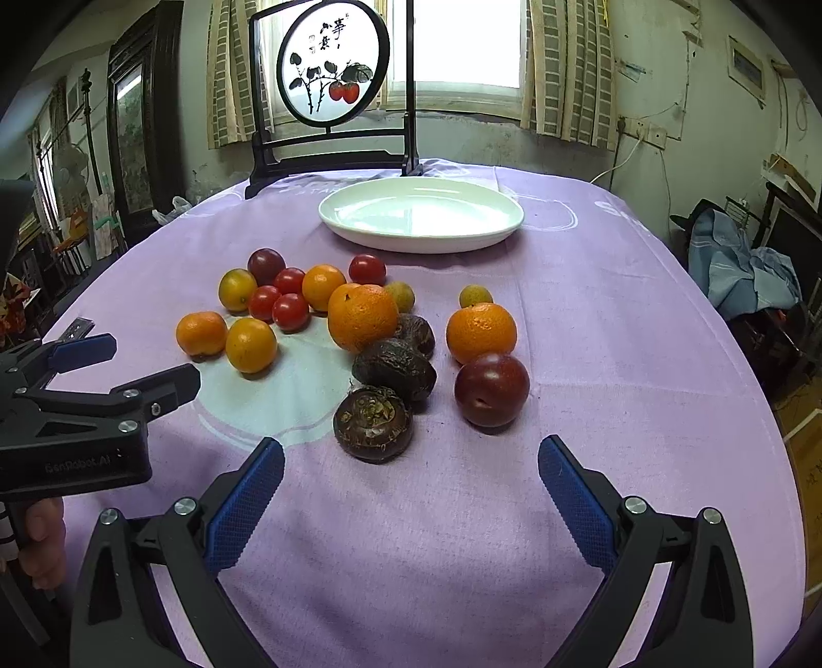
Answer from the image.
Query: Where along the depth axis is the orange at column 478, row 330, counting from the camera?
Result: About 18.4 centimetres from the camera.
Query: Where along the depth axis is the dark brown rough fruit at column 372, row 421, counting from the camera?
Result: About 15.4 centimetres from the camera.
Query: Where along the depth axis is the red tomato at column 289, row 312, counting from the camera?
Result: About 22.4 centimetres from the camera.
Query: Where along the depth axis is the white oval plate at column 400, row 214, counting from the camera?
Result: About 39.9 centimetres from the camera.
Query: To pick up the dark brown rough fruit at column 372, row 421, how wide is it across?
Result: 3.9 centimetres, roughly.
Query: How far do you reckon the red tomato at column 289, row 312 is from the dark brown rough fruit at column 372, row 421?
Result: I'd say 12.0 centimetres.
